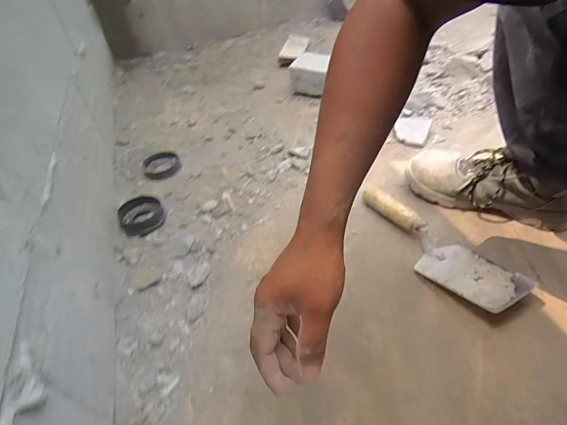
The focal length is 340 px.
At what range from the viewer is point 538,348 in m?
0.443

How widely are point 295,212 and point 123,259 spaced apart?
319 mm

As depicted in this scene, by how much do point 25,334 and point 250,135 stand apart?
671 millimetres

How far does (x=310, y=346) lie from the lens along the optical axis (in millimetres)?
257

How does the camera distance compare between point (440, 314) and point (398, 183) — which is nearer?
point (440, 314)

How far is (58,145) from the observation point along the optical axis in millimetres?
519

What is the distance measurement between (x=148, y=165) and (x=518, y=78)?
716 mm

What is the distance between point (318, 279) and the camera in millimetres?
264

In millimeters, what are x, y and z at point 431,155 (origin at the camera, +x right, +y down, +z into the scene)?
(271, -104, 630)

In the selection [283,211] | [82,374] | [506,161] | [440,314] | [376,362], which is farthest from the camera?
[283,211]

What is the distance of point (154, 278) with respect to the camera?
1.848 feet

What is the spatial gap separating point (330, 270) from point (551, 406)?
0.351 meters

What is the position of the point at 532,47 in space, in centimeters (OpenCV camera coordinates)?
(25.2, -16.7, 34.7)

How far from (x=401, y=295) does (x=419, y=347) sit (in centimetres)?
7.9

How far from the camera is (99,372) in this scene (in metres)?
0.415

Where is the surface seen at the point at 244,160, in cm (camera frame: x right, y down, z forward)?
(-9.1, -12.2, 79.9)

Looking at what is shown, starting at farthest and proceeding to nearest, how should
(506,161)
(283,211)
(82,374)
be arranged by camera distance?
(283,211)
(506,161)
(82,374)

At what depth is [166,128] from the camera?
96.7cm

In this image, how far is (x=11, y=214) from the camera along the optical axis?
33.3 centimetres

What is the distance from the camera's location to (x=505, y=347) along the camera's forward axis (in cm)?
44.5

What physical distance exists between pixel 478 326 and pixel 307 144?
522mm

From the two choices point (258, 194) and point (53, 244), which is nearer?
point (53, 244)

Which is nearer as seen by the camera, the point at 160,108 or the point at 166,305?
the point at 166,305
